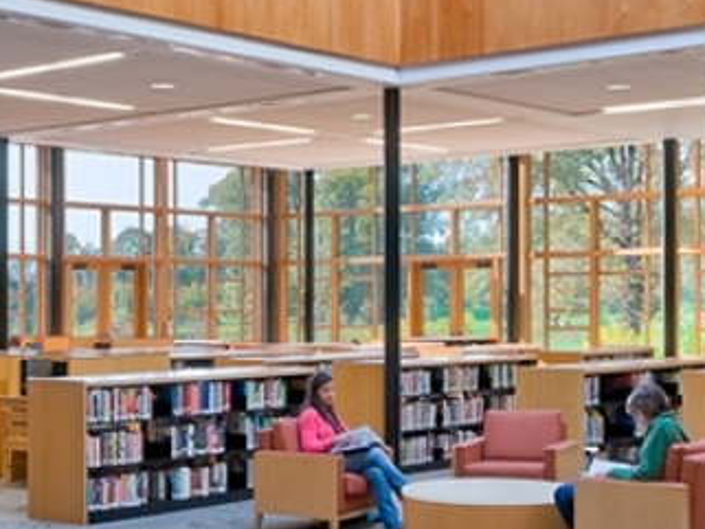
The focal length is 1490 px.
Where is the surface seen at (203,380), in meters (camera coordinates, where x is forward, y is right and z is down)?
(12.84, -1.29, 1.00)

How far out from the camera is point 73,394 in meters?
11.7

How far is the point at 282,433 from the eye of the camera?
37.6 ft

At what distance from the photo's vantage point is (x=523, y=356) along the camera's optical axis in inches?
698

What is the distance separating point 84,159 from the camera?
76.5ft

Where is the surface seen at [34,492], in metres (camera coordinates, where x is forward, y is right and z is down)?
(12.00, -2.59, 1.86)

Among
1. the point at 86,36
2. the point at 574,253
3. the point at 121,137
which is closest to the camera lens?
the point at 86,36

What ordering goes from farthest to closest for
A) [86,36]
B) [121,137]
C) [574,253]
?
[574,253] → [121,137] → [86,36]

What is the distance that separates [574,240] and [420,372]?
799 centimetres

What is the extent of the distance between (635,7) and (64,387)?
549 centimetres

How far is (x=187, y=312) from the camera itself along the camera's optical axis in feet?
82.4

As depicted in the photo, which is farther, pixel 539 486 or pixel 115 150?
pixel 115 150

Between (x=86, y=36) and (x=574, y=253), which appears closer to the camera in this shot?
(x=86, y=36)

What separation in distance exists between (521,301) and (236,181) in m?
5.94

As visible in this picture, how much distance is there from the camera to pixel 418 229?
2503cm

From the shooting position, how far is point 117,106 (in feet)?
50.9

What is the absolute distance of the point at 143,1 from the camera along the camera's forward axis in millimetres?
10788

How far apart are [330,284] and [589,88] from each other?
39.3 ft

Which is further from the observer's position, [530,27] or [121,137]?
[121,137]

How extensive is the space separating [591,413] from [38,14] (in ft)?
24.2

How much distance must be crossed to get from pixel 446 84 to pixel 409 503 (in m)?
4.84

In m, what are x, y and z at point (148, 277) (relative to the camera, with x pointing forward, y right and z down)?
(24.33, -3.36, 0.22)

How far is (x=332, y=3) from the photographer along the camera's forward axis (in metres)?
12.7
